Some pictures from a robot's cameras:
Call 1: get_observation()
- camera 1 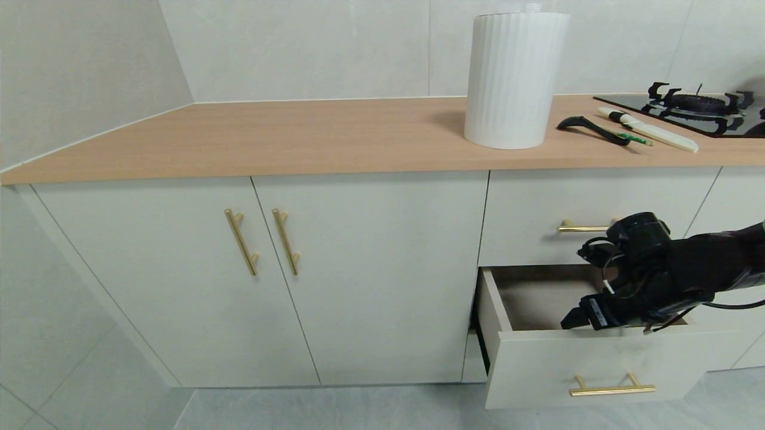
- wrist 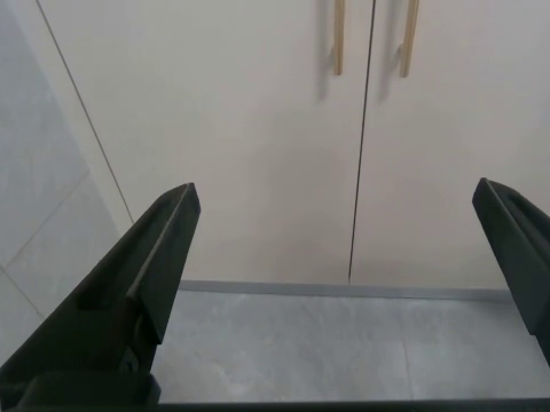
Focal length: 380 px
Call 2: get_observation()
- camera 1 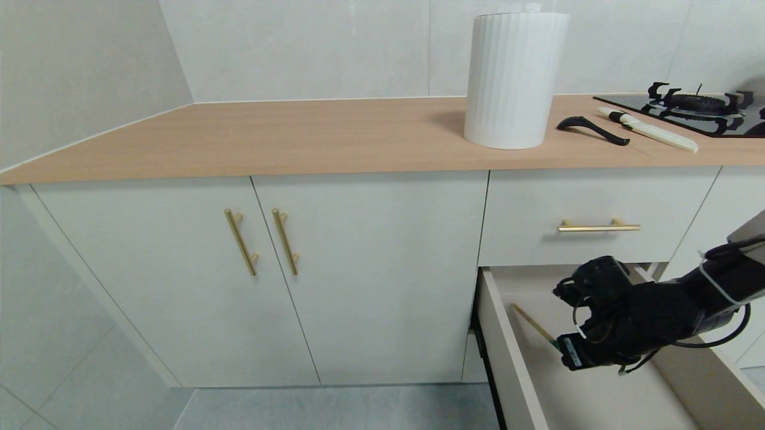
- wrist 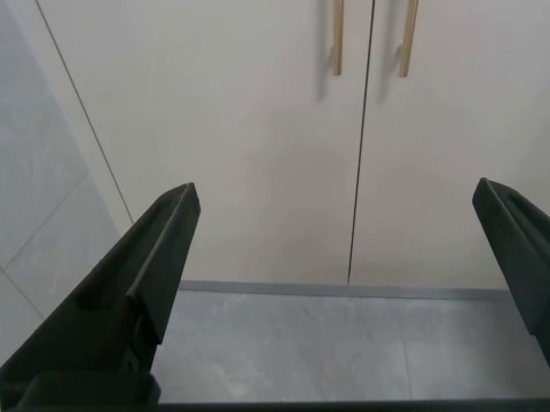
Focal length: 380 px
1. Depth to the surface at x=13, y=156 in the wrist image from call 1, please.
about 19.6 inches
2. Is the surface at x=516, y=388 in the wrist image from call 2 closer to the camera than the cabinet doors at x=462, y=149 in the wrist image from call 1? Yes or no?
no
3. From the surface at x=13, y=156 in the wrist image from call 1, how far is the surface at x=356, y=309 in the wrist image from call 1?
about 27.3 inches
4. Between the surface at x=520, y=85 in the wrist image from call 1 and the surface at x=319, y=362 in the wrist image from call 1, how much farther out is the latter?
about 12.2 inches
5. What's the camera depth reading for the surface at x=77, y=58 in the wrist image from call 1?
about 20.4 inches
